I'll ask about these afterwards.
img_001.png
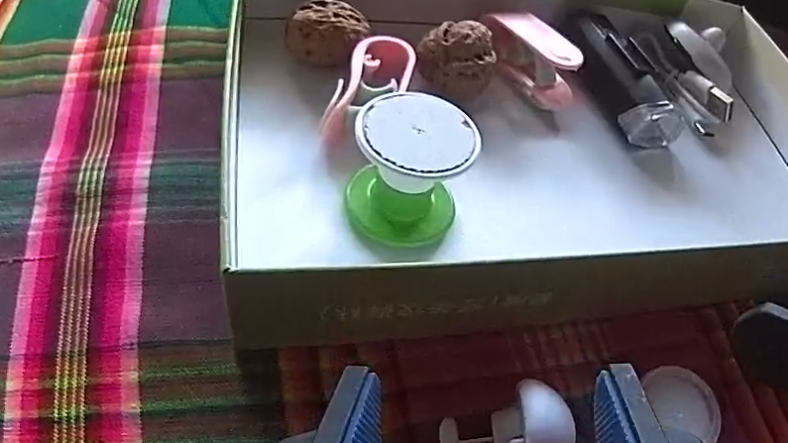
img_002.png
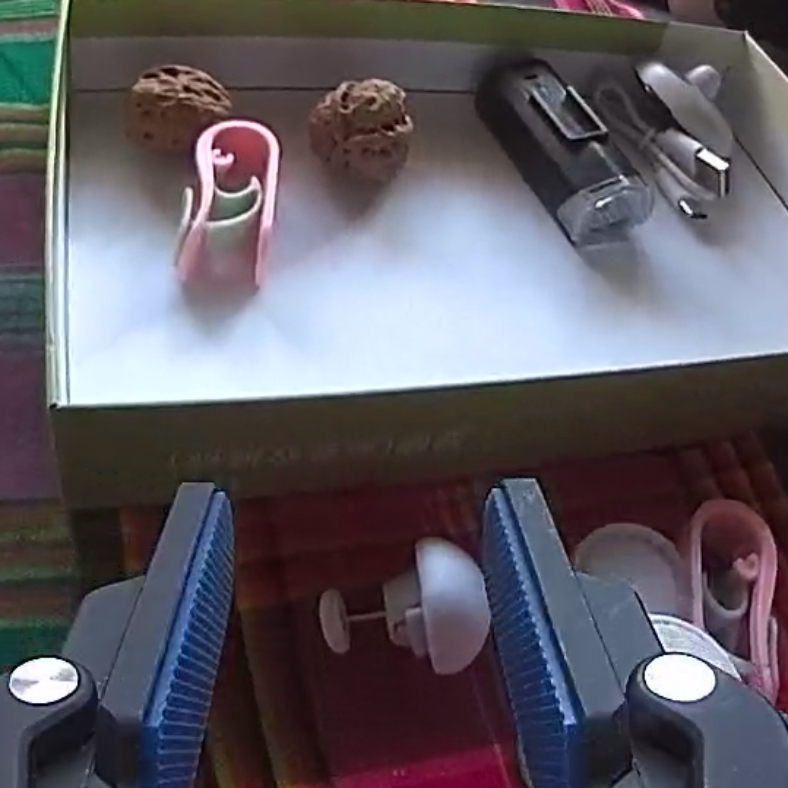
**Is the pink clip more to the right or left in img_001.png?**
right

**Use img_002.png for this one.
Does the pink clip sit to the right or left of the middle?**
left

